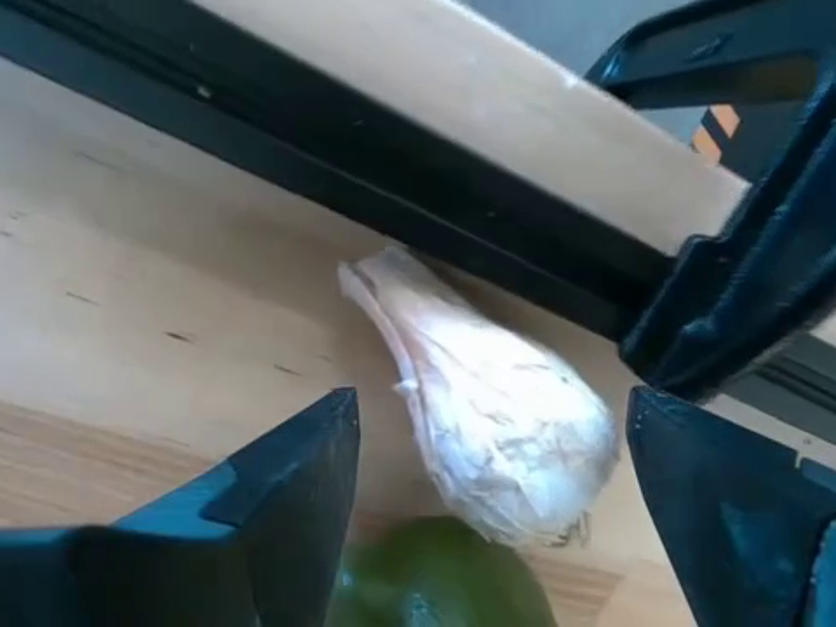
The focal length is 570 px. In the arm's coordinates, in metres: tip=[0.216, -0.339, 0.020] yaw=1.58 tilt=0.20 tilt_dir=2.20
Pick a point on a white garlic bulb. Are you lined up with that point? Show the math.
White garlic bulb: pixel (492, 418)
Where the gripper would land: (507, 410)
Offset right in the image ≈ -0.004 m
Offset up in the image ≈ 0.002 m
Image right, in the arm's axes = (cos(yaw), sin(yaw)) = (cos(1.58), sin(1.58)) = (-0.009, 1.000)
Image up, in the arm's axes = (-sin(yaw), cos(yaw)) = (-1.000, -0.009)
Move = offset right × image right + offset up × image up = -0.004 × (-0.009, 1.000) + 0.002 × (-1.000, -0.009) = (-0.002, -0.004) m
New position = tip + move = (0.216, -0.339) + (-0.002, -0.004) = (0.214, -0.343) m
Distance to move = √((-0.002)² + (-0.004)²) = 0.004 m
Lined up (within 0.02 m)? 0.004 < 0.02, so yes
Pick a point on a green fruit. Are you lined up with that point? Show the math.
Green fruit: pixel (441, 572)
Where the gripper would land: (507, 410)
Offset right in the image ≈ -0.011 m
Offset up in the image ≈ -0.039 m
Image right, in the arm's axes = (cos(yaw), sin(yaw)) = (cos(1.58), sin(1.58)) = (-0.009, 1.000)
Image up, in the arm's axes = (-sin(yaw), cos(yaw)) = (-1.000, -0.009)
Move = offset right × image right + offset up × image up = -0.011 × (-0.009, 1.000) + (-0.039) × (-1.000, -0.009) = (0.039, -0.011) m
New position = tip + move = (0.216, -0.339) + (0.039, -0.011) = (0.255, -0.350) m
Distance to move = √(0.039² + (-0.011)²) = 0.041 m
Lined up (within 0.02 m)? 0.041 ≥ 0.02, so no
